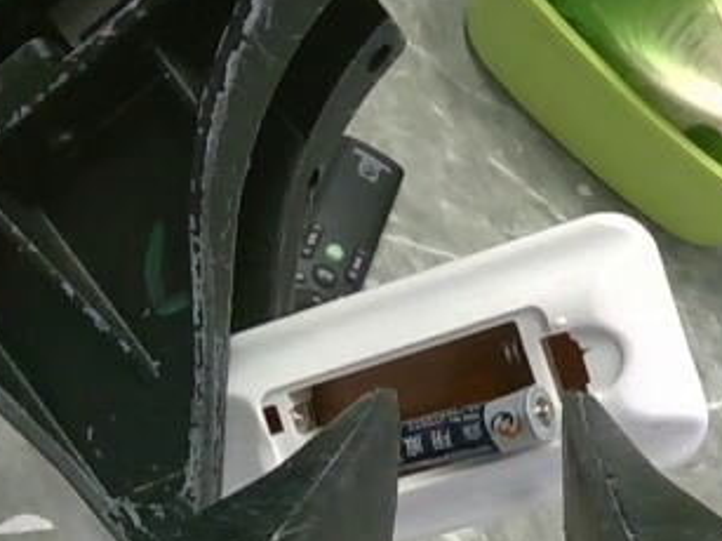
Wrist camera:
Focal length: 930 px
Q1. Point (702, 109) is how far from point (516, 408)?
1) 0.267 meters
2) 0.743 meters
3) 0.376 meters
4) 0.528 meters
A1. 3

Q2. Give me the range from the camera to point (598, 448).
1) 0.052 meters
2) 0.112 meters
3) 0.024 meters
A2. 2

Q3. From the camera's point of view, how much farther is point (702, 109) than point (212, 198)?
1) 0.659 meters
2) 0.314 meters
3) 1.384 meters
A3. 2

Q4. please estimate depth for point (370, 448)
1) 0.127 meters
2) 0.067 meters
3) 0.035 meters
A4. 1

Q5. Tell me the distance from the camera to point (542, 424).
1) 0.104 meters
2) 0.159 meters
A5. 2

Q6. How do point (516, 408) and point (462, 121) compare, which is closer to the camera?
1) point (516, 408)
2) point (462, 121)
A6. 1

